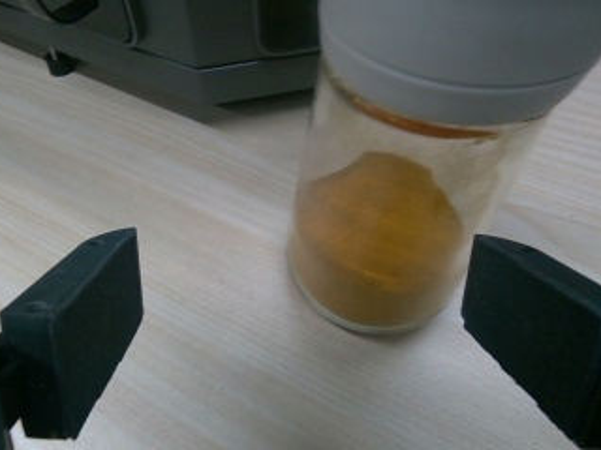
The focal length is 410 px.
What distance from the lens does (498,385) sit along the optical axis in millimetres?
146

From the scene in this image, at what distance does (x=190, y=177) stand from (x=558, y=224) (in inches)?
6.54

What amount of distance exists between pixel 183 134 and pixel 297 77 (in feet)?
0.218

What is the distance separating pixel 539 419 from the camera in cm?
14.0

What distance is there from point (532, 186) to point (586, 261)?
0.041 metres

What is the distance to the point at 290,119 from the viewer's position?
0.221 meters

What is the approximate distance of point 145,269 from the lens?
0.536 feet

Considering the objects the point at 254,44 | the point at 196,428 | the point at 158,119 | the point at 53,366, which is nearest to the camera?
the point at 53,366

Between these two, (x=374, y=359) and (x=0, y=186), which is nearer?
(x=374, y=359)

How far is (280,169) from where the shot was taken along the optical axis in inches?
7.82

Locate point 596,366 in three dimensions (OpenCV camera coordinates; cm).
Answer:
(4.5, 2.2, 6.7)

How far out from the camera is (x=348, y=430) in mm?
135

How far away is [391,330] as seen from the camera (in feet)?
0.489

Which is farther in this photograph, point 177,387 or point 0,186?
point 0,186

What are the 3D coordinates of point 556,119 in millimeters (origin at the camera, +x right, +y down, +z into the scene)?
(135, -56, 227)

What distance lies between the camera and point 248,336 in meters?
0.149

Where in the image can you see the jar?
[378,233]

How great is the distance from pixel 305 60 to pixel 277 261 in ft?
0.313
